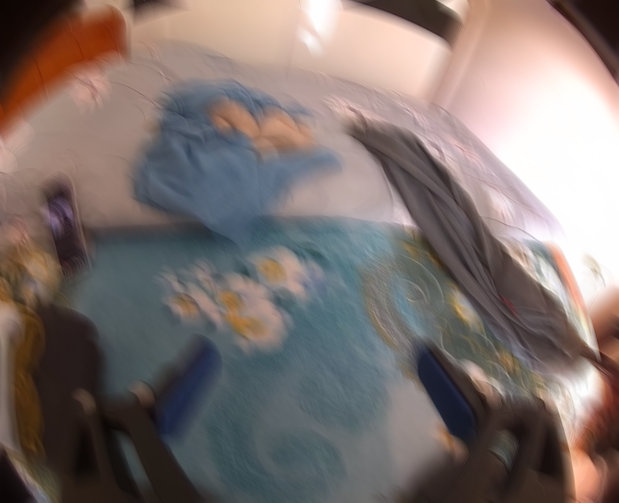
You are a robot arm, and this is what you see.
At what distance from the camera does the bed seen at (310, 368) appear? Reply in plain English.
I'd estimate 10.5 inches.
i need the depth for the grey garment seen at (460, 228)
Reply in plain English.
Roughly 14.8 inches from the viewpoint.
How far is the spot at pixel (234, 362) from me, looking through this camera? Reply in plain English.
Somewhere near 10.1 inches.
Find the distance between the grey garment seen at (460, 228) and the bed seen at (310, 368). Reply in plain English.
About 14.0 inches apart.
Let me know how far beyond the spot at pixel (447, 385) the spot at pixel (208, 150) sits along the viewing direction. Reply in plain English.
The spot at pixel (208, 150) is farther by 9.3 inches.
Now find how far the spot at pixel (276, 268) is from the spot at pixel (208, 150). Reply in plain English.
Looks like 8.4 inches.
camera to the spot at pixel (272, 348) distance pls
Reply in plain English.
The spot at pixel (272, 348) sits about 10.8 inches away.
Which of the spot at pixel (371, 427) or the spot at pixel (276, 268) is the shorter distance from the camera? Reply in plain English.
The spot at pixel (371, 427) is nearer the lens.
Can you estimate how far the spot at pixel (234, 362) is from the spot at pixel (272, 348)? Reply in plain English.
approx 2.0 inches
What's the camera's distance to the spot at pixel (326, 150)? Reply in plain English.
Around 17.5 inches.
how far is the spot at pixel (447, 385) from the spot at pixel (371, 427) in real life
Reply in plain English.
Best guess: 8.5 inches.
